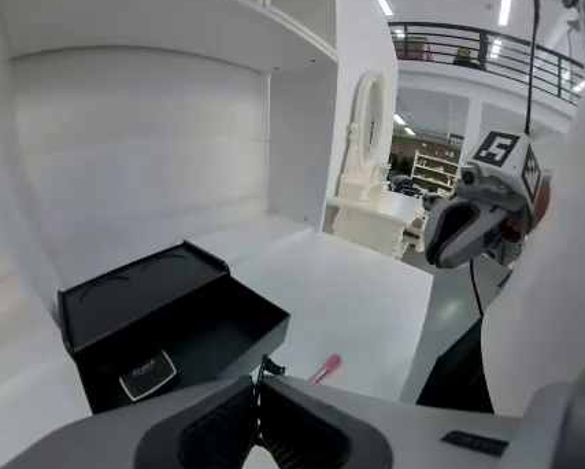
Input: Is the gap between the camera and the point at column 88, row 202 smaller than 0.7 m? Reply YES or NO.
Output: YES
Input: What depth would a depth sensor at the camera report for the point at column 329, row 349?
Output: approximately 0.268 m
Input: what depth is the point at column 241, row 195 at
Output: approximately 0.693 m
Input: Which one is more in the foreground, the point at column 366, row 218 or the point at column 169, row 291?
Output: the point at column 169, row 291
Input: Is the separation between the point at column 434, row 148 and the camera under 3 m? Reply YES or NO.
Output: NO
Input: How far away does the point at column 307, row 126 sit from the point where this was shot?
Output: approximately 0.633 m
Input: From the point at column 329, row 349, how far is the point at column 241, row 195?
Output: approximately 0.566 m
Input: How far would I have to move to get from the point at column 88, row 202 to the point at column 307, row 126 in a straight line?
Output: approximately 0.622 m
